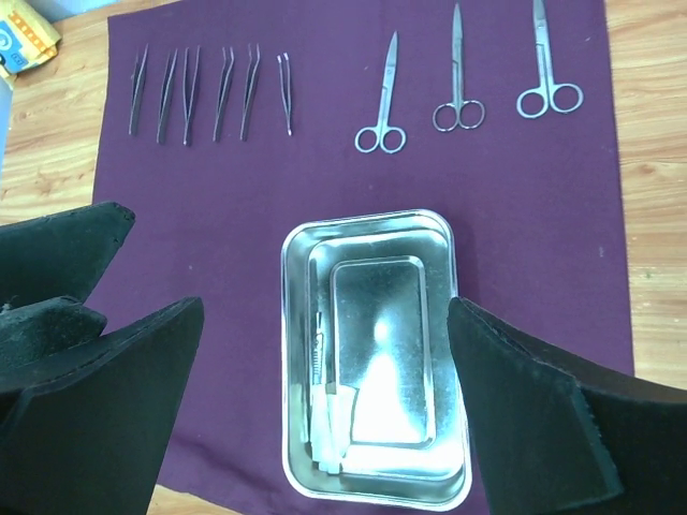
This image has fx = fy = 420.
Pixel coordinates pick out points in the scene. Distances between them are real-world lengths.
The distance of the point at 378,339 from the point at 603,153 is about 10.1 inches.
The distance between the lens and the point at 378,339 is 15.7 inches.
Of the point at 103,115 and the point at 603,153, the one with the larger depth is the point at 103,115.
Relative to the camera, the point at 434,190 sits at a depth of 15.8 inches.
